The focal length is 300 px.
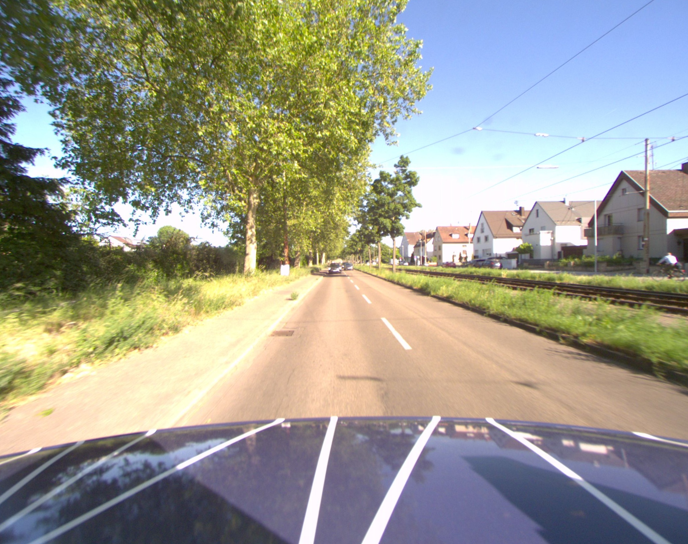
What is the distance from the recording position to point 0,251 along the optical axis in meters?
8.78

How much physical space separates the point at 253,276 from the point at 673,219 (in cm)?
3747

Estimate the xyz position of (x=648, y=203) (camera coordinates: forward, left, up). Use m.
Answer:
(25.25, -24.52, 5.56)

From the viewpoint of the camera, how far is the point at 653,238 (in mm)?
30208

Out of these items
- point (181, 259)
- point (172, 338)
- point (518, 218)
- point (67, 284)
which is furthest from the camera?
point (518, 218)

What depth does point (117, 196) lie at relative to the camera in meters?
11.7

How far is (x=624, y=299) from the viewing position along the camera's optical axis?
13183mm

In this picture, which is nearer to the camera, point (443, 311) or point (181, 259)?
point (443, 311)

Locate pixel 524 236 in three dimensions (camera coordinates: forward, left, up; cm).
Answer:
(5048, -2925, 581)

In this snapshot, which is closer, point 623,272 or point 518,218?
point 623,272

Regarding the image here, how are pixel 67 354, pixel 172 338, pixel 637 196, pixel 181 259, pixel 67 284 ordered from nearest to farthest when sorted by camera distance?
1. pixel 67 354
2. pixel 172 338
3. pixel 67 284
4. pixel 181 259
5. pixel 637 196

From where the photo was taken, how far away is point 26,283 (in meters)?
9.43

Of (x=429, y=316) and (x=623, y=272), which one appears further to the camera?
(x=623, y=272)

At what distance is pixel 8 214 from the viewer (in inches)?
328

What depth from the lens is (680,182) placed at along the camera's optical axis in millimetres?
32199

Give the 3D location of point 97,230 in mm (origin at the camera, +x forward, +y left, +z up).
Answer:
(20940, 17635, 2964)

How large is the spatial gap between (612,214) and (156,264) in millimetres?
44248

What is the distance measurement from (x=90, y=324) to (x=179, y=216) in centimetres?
1407

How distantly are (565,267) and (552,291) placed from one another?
21.0m

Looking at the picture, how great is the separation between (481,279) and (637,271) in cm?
1175

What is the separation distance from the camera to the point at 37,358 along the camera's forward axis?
12.2 feet

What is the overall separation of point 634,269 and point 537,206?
67.3 feet

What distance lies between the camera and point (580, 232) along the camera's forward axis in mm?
43005
